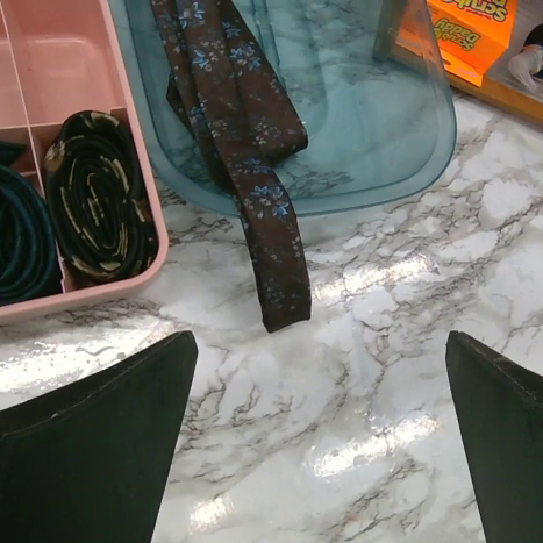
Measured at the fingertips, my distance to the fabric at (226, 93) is 0.284 m.
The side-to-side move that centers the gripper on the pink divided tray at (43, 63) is 0.225 m left.
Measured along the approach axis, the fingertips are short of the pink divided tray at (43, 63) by 0.281 m.
